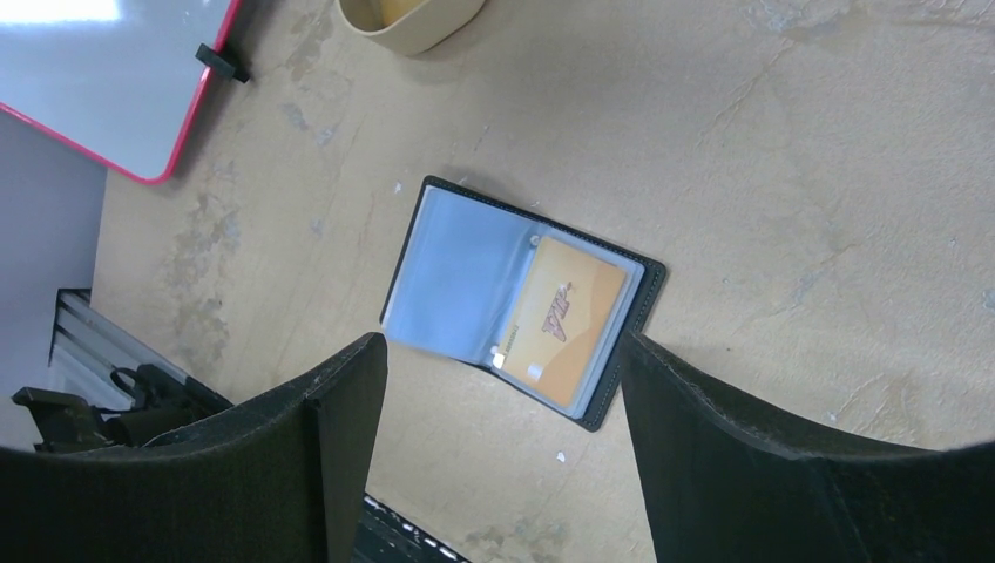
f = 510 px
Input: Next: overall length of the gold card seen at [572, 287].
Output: 8.5 centimeters.
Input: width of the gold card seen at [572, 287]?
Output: 5.3 centimeters.
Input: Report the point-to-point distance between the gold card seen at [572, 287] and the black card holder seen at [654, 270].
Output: 4.6 centimeters.
